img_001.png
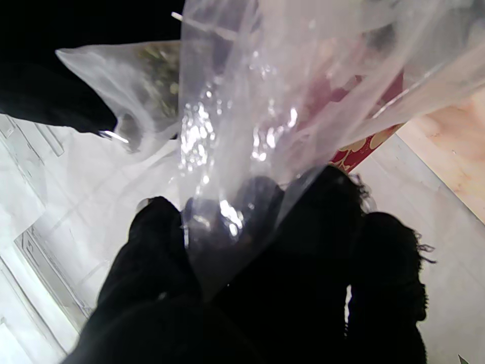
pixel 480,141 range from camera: 293 millimeters
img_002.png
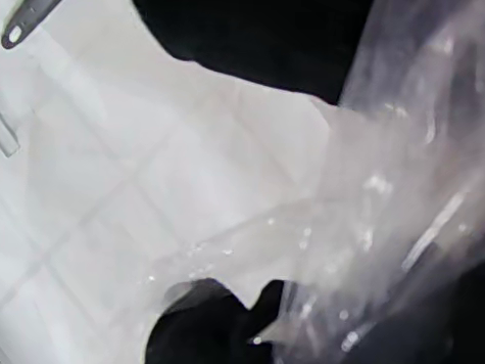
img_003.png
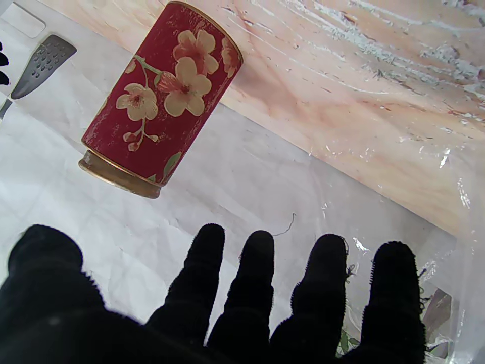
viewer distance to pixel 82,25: 588 millimeters
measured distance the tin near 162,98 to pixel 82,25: 483 millimeters
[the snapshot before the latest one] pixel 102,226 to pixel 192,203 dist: 93 millimeters
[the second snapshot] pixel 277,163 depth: 517 millimeters
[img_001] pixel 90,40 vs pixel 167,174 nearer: pixel 90,40
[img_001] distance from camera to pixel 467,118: 283 millimeters
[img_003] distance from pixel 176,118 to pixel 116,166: 77 millimeters
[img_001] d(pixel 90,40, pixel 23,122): 560 millimeters
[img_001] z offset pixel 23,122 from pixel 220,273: 461 millimeters
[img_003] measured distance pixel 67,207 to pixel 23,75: 309 millimeters
